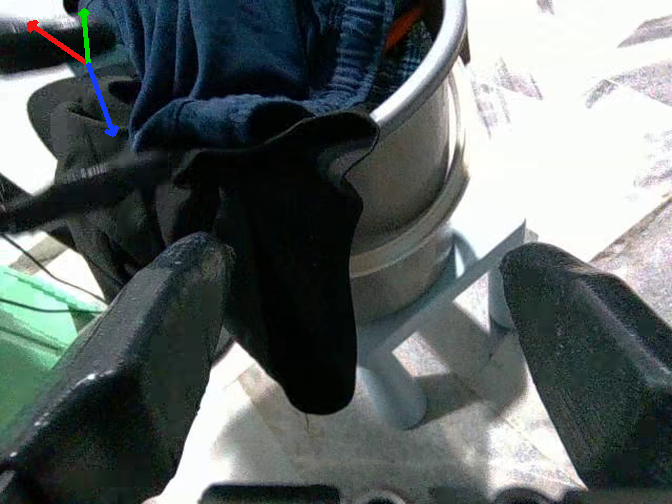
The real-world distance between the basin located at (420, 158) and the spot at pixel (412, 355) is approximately 48.6 centimetres.
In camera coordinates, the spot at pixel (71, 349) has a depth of 6.3 centimetres.
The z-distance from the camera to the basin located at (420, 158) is 32.0 centimetres.
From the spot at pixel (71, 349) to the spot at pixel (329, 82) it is 25.8 centimetres.
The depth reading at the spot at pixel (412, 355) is 73.0 centimetres.
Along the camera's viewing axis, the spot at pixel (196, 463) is 77.3 centimetres out.
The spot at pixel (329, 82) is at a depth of 28.6 centimetres.
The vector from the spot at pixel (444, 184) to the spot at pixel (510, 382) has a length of 41.9 centimetres.
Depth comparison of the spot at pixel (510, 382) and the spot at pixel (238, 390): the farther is the spot at pixel (238, 390).
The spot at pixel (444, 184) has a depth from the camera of 37.8 centimetres.
